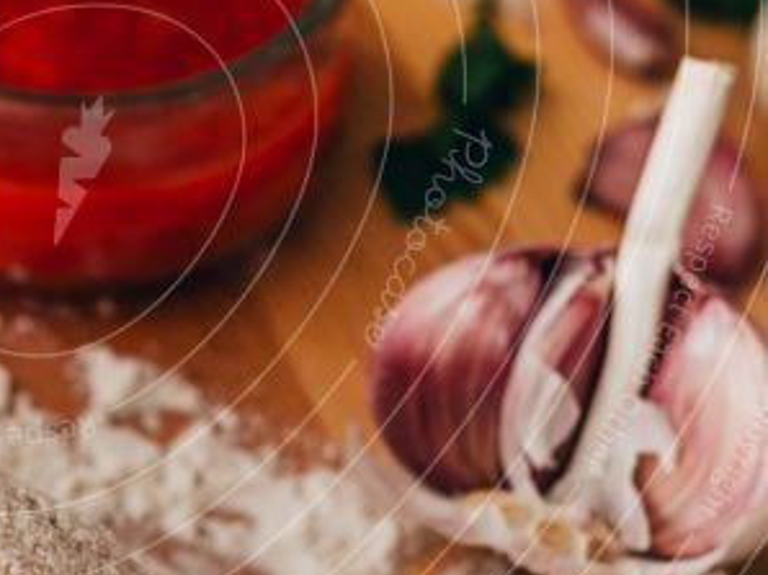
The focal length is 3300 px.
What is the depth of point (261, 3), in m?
0.54
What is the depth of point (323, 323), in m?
0.54
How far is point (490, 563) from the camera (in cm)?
49.8
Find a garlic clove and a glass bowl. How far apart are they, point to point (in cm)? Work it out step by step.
Garlic clove: at (454, 367), depth ≈ 49.1 cm
Glass bowl: at (65, 132), depth ≈ 50.5 cm
Difference across the image ≈ 6.8 cm
Depth difference = 50.5 - 49.1 = 1.4 cm
Total distance = √(difference across the image² + depth difference²) = √(6.8² + 1.4²) = 6.9 cm
